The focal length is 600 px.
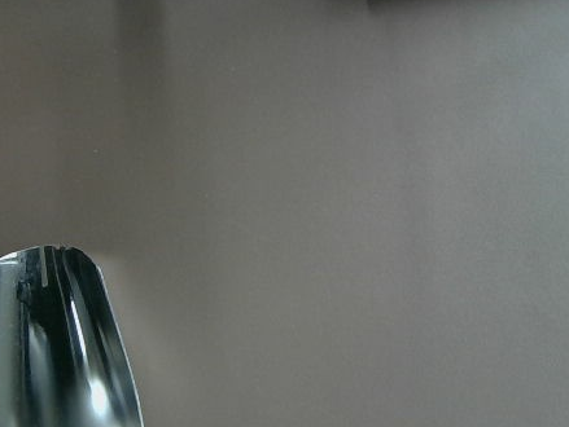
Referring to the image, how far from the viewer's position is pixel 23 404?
11.83 inches

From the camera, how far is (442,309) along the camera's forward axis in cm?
34.6

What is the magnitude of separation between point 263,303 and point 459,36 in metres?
0.186

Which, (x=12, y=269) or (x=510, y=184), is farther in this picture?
(x=510, y=184)

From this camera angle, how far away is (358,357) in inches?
13.47

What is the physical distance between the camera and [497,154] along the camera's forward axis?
346mm

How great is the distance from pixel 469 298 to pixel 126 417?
0.198m

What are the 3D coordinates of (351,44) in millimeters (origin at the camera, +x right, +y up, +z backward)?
(38, 95, -335)

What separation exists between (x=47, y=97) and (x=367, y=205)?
0.612 ft

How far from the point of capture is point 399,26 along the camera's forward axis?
0.338 metres

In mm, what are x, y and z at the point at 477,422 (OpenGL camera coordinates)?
(109, -119, -351)

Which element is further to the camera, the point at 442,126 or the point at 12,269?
the point at 442,126

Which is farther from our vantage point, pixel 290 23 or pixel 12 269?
pixel 290 23

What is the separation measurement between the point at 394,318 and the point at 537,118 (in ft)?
0.459

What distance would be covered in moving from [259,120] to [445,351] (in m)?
0.167

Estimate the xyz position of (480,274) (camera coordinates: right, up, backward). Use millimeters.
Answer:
(111, -35, -348)

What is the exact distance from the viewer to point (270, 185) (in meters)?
0.334

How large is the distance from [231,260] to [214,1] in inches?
5.67

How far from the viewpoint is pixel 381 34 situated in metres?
0.337

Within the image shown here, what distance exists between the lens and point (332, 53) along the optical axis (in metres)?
0.334

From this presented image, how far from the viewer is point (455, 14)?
34.1 centimetres
